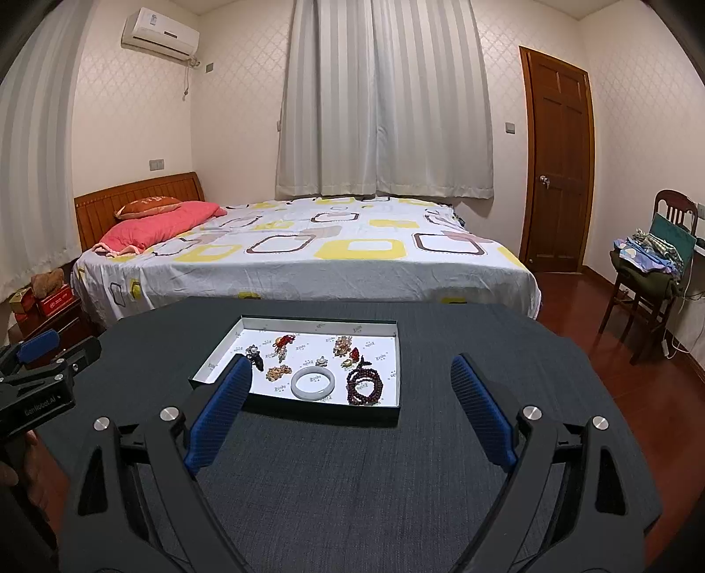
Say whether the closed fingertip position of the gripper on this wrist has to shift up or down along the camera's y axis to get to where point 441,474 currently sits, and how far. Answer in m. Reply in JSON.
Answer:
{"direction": "down", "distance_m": 0.187}

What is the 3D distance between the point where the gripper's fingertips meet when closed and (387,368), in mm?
323

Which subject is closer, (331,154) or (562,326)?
(562,326)

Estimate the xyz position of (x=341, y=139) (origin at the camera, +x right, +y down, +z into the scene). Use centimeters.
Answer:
(-7.4, -105.9, 177.8)

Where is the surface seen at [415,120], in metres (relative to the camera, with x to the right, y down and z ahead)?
(0.451, -1.166, 1.642)

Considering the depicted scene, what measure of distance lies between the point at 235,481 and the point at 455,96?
2.248 metres

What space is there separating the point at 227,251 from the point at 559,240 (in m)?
2.509

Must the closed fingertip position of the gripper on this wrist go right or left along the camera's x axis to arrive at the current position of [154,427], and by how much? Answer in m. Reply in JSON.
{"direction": "left", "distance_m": 0.063}

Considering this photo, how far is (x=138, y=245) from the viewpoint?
1021 millimetres

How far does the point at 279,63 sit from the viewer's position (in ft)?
5.304

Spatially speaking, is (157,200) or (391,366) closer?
(391,366)

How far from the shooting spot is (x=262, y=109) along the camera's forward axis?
1.799 m

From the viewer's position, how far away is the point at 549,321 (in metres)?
1.361

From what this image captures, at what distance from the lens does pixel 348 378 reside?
39.7cm

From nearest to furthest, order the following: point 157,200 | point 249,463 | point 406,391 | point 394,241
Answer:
point 249,463
point 406,391
point 394,241
point 157,200

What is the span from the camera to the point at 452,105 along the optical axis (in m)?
1.564

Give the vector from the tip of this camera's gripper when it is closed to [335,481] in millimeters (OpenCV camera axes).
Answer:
(-21, 190, 124)

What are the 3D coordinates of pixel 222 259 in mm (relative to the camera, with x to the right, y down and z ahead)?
(-419, -81, 806)

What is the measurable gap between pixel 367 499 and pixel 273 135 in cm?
229.0

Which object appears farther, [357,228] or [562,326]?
[562,326]

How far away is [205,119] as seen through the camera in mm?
1839

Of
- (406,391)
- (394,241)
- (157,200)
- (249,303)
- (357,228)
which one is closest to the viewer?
(406,391)

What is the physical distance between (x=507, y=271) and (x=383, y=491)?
2.034ft

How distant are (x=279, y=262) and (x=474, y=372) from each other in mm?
701

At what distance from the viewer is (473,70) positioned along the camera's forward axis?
1.407 metres

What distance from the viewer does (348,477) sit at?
10.12 inches

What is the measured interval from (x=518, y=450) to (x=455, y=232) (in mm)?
1081
